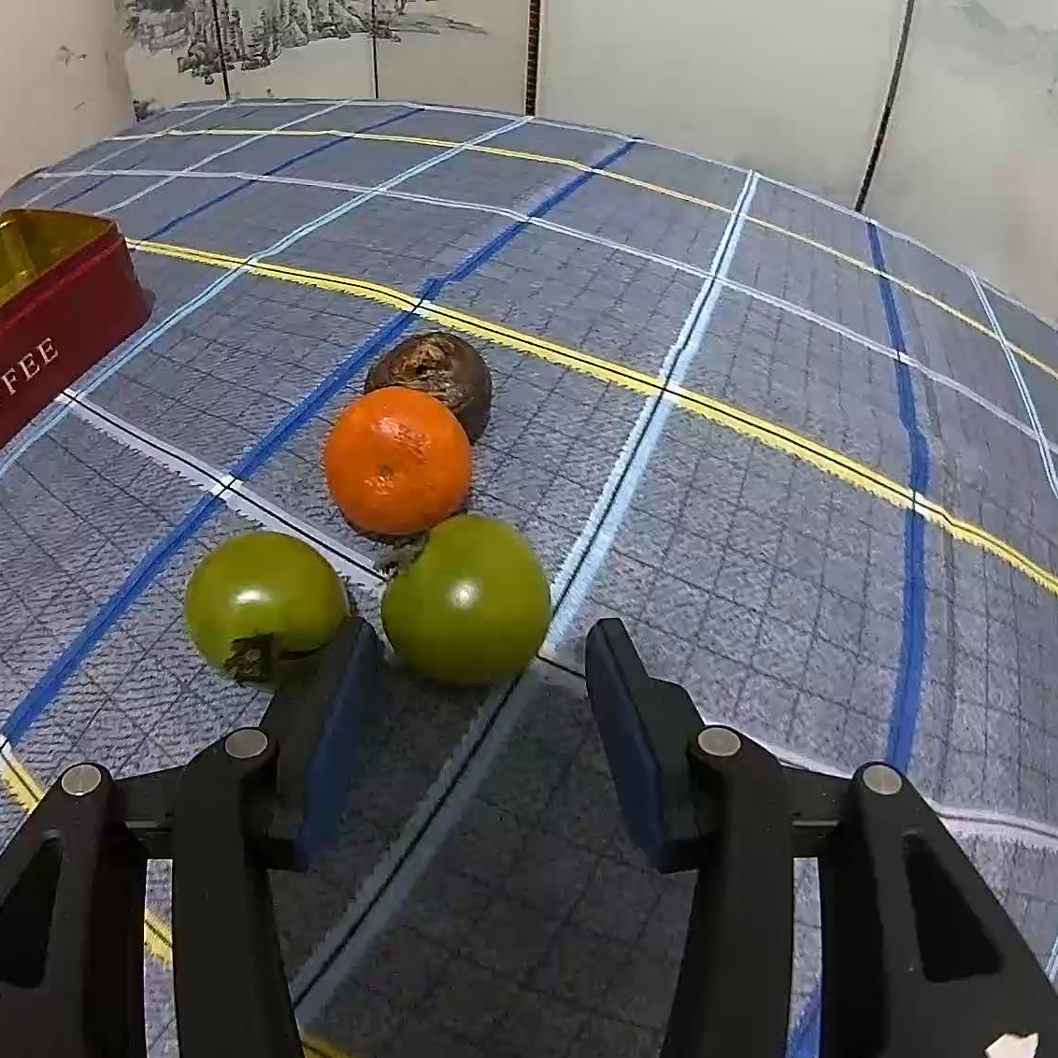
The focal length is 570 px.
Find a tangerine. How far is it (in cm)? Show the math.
Location: (397, 455)
Opposite edges: (327, 481), (468, 441)
Apparent span = √((468 − 327)² + (481 − 441)²) = 147 px
True span ≈ 3.7 cm
Depth = focal length × true span / apparent span = 570 × 3.7 / 147 = 14.3 cm
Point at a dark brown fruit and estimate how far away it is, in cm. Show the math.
Location: (434, 363)
Opposite edges: (386, 353), (491, 401)
Apparent span = √((491 − 386)² + (401 − 353)²) = 115 px
True span ≈ 3.5 cm
Depth = focal length × true span / apparent span = 570 × 3.5 / 115 = 17.3 cm
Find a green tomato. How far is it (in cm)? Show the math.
Location: (464, 616)
Opposite edges: (420, 671), (525, 540)
Apparent span = √((525 − 420)² + (671 − 540)²) = 168 px
True span ≈ 3.5 cm
Depth = focal length × true span / apparent span = 570 × 3.5 / 168 = 11.9 cm
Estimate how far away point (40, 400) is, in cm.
18.8
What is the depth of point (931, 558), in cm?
14.8
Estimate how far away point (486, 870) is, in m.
0.100
